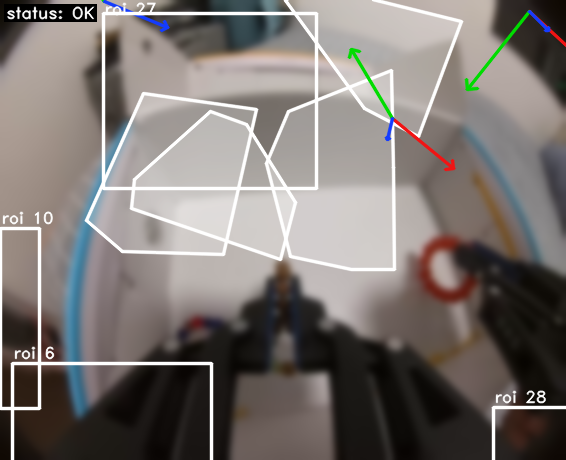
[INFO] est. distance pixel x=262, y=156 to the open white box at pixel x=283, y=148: 21 mm
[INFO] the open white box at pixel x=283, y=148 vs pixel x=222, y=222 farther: Pixel x=222, y=222
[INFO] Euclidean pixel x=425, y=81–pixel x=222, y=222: 328 mm
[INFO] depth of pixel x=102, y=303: 85 mm
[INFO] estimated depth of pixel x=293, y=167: 209 mm
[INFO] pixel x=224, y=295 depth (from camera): 183 mm
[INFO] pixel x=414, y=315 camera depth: 176 mm
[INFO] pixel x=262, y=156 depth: 191 mm
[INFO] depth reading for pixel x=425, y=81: 198 mm
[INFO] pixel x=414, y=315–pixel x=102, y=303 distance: 252 mm
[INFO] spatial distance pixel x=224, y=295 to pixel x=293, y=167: 138 mm
